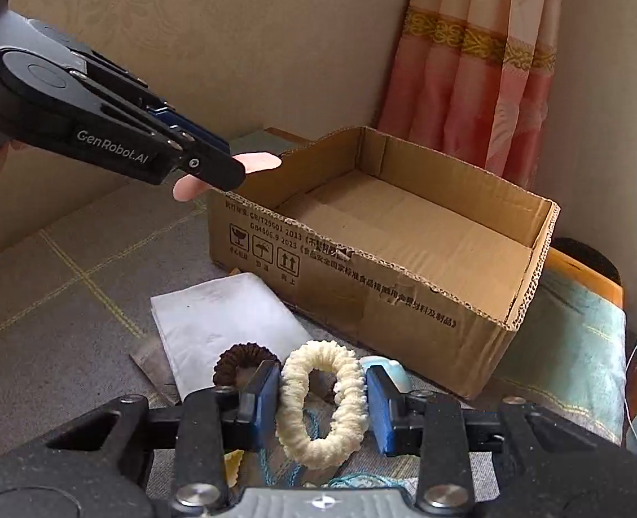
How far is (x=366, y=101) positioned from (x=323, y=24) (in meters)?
0.262

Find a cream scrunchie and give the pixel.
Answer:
(324, 405)

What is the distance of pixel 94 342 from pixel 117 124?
21.6cm

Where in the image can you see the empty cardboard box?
[389,250]

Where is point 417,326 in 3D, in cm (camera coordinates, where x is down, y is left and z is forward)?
(4.4, -6.4, 26.6)

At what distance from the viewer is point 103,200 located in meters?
0.432

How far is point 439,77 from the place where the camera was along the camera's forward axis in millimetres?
799

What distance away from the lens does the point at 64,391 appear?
0.241 meters

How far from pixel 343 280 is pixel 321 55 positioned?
0.528 m

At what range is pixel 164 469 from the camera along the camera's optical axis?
0.687ft

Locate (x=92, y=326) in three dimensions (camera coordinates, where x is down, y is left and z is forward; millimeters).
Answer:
(51, 177, 292)

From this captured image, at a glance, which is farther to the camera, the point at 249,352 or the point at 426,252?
the point at 426,252

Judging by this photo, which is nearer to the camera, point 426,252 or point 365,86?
point 426,252

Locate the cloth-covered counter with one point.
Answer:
(56, 318)

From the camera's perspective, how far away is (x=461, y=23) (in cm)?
72.9

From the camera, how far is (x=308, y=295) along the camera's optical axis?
0.311 metres

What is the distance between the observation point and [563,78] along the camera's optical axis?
953 mm

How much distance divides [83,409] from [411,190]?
16.27 inches

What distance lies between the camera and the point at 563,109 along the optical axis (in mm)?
991

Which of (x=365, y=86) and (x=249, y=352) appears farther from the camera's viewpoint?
(x=365, y=86)
